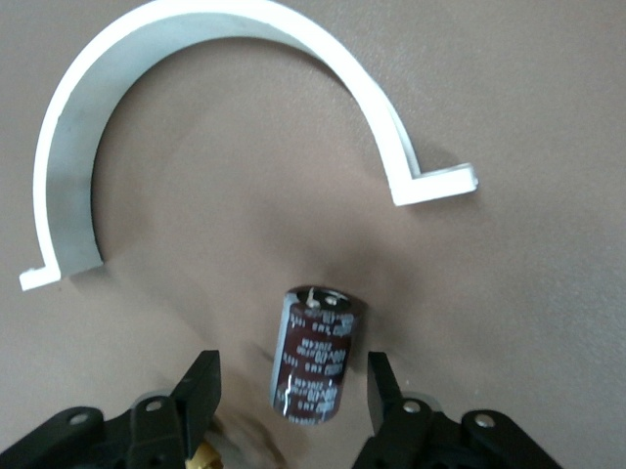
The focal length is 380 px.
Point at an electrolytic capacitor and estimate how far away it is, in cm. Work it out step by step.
Pixel: (315, 354)
Edge pixels: (302, 423), (325, 287)
Apparent size = √((325 − 302)² + (423 − 287)²) = 138 px
True size ≈ 5.2 cm
Depth = focal length × true size / apparent size = 380 × 5.2 / 138 = 14.3 cm
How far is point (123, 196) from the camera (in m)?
0.179
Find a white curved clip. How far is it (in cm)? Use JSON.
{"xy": [76, 156], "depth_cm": 16.7}
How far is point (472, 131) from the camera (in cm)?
13.6
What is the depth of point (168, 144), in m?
0.168
